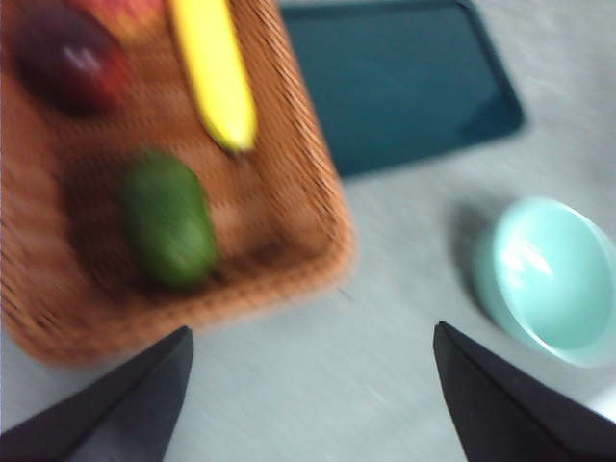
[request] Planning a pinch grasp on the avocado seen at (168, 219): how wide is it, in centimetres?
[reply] About 5.1 centimetres.
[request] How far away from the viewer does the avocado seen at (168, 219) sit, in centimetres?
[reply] Its depth is about 25.3 centimetres.
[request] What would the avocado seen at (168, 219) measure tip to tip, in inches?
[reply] Roughly 3.5 inches.
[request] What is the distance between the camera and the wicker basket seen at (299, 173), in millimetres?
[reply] About 305 millimetres from the camera.
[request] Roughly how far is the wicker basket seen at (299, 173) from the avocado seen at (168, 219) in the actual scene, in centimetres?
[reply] ~9.6 centimetres
